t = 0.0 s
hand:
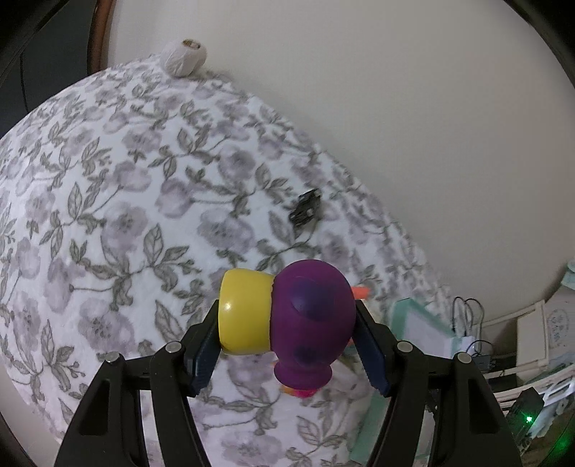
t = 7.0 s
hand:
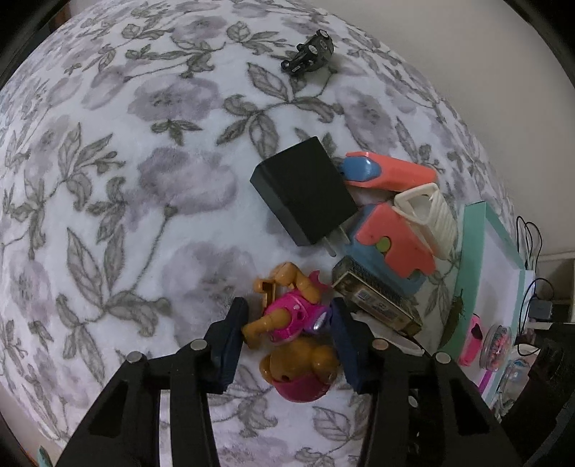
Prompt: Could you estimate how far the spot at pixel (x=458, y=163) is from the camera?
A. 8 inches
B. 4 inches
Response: A

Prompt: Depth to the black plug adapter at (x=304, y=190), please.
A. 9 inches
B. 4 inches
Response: B

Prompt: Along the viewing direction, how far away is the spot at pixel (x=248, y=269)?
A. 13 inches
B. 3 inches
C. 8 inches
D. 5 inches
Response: D

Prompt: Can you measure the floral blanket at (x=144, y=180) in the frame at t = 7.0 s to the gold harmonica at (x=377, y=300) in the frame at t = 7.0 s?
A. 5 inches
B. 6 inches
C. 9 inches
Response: B

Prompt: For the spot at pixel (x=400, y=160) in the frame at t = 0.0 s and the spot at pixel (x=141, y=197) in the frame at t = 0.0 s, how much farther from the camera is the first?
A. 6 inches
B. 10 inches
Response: A

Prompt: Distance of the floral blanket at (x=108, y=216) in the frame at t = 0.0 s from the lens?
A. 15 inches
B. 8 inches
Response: B

